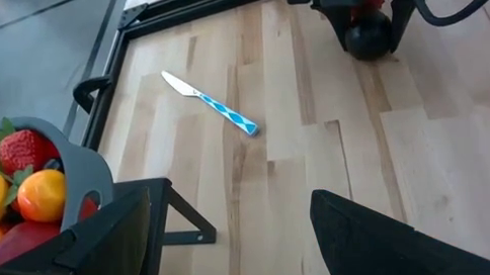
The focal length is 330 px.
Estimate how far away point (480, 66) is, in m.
0.353
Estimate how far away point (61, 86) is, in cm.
230.4
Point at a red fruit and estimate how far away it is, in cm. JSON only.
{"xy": [23, 150], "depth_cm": 22.2}
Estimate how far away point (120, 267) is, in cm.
8.0
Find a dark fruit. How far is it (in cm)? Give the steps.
Location: (368, 35)
Edges: (368, 13), (368, 60)
Size in pixels = 60 − 13 = 47 px
Real size ≈ 5.5 cm
Depth = focal length × real size / size in pixels = 330 × 5.5 / 47 = 38.6 cm
